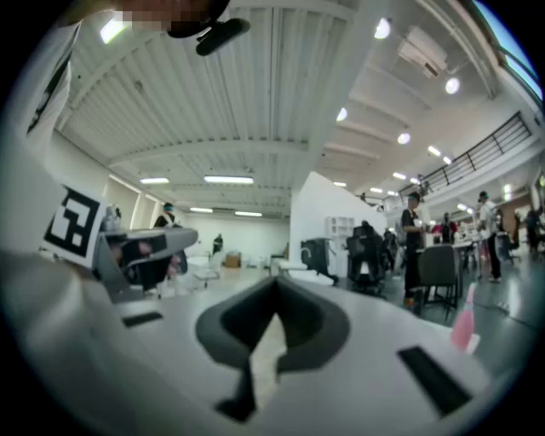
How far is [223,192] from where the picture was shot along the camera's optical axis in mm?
4103

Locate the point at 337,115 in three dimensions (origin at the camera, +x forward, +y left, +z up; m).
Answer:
(1.236, -0.734, 1.174)

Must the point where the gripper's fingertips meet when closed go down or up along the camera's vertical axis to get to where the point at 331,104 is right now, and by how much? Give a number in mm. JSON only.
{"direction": "up", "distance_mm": 1314}

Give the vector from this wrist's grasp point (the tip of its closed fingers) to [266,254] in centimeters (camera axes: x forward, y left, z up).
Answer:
(599.4, 47.9, -200.6)

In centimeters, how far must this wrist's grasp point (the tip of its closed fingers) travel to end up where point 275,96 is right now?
190.5

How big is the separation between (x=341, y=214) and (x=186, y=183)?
5.385 m

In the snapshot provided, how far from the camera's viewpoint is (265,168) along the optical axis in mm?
2865

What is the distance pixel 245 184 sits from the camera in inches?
147.46

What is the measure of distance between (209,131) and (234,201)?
353.1cm

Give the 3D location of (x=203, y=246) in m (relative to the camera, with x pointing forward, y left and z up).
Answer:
(5.823, 3.681, -1.722)

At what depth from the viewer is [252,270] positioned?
550.8 centimetres

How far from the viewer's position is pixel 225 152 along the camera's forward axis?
2.345 metres

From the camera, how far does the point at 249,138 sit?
1.994 meters

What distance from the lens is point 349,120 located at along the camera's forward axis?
4340 mm

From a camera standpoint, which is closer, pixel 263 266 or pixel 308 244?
pixel 308 244

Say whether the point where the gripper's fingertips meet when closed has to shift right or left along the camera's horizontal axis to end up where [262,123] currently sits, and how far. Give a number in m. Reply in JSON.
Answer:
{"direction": "left", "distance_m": 0.206}

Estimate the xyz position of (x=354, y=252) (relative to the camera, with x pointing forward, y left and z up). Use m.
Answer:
(1.642, -1.129, -0.581)

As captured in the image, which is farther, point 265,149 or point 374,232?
point 265,149

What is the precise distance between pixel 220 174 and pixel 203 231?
4.174 metres

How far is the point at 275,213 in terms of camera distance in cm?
615.6

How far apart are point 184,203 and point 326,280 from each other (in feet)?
22.349

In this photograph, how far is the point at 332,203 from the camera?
13.797 feet

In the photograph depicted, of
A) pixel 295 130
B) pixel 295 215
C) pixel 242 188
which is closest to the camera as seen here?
pixel 295 130

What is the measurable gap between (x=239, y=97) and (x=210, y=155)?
58.78 inches

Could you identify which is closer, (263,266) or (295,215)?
(295,215)

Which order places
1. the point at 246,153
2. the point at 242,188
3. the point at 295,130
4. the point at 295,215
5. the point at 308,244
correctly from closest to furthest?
1. the point at 295,130
2. the point at 246,153
3. the point at 308,244
4. the point at 295,215
5. the point at 242,188

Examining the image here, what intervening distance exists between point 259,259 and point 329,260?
413.8cm
